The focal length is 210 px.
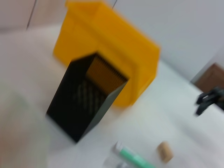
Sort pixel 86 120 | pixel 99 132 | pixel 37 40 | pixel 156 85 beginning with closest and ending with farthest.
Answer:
1. pixel 86 120
2. pixel 99 132
3. pixel 37 40
4. pixel 156 85

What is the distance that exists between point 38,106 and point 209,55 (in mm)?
638

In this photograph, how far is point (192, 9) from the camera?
0.748m

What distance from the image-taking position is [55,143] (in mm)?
346

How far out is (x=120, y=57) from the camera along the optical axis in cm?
41.5

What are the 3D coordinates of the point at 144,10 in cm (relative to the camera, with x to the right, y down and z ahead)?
(13.4, -28.2, 81.5)

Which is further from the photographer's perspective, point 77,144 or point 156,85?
point 156,85

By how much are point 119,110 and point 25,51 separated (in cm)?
25.1

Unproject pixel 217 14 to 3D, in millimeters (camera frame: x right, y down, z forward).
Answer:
(361, -237, 722)

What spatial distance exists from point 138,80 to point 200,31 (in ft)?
1.532

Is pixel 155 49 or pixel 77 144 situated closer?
pixel 77 144

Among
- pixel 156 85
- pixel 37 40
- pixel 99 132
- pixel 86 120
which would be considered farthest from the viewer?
pixel 156 85

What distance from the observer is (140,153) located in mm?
426

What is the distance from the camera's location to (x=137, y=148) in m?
0.432

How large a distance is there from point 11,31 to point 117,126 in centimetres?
33.6

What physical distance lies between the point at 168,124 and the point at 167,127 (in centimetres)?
1.7

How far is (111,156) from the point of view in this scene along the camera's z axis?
0.383 metres

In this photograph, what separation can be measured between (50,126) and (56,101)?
0.052 meters

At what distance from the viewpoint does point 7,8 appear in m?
0.462

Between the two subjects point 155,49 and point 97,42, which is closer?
point 97,42

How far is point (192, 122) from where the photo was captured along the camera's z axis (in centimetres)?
62.4

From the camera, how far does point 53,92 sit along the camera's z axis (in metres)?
0.431

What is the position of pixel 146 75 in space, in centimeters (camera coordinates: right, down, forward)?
(9.4, -2.3, 53.9)
